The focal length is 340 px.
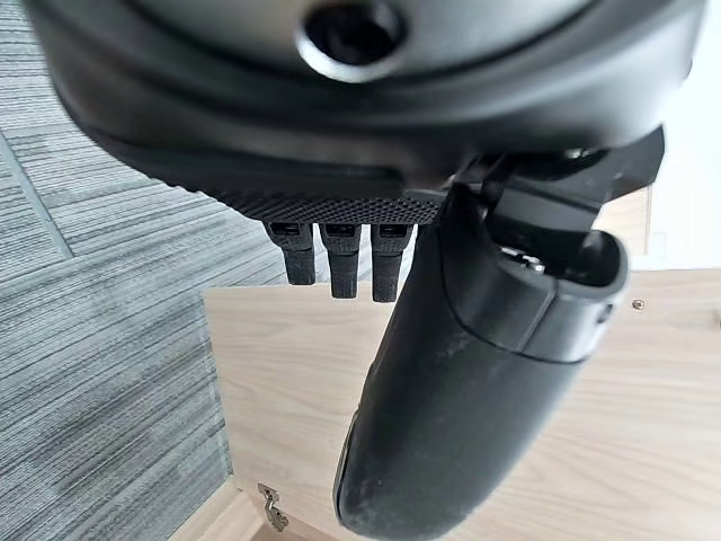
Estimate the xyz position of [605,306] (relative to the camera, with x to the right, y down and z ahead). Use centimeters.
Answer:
(3.3, 0.3, 4.9)

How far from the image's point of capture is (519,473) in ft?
1.181

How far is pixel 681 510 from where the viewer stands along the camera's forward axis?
0.951 feet

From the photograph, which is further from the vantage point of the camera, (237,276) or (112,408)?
(237,276)

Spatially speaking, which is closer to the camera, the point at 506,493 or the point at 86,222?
the point at 506,493

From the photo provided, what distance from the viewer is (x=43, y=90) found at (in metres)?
0.500

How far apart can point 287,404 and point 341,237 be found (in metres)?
0.480

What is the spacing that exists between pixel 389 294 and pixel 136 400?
60.2 cm

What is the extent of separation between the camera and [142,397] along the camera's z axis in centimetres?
57.8

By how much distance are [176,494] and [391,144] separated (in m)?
0.779

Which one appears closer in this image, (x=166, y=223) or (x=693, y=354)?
(x=693, y=354)

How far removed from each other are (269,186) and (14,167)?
2.152 ft

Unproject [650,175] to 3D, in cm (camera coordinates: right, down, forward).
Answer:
(4.8, -1.9, 6.0)

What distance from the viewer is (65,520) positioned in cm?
49.1

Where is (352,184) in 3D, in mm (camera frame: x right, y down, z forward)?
(-4, -17, 59)

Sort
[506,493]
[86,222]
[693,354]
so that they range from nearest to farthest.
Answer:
[693,354]
[506,493]
[86,222]

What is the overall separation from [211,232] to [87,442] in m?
0.400

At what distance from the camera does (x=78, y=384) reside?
1.690 ft

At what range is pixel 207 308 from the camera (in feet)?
2.026

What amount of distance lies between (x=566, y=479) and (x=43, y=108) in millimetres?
838

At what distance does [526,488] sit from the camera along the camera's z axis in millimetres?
359

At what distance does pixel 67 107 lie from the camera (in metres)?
0.051

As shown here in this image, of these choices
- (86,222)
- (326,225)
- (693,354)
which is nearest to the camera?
(326,225)
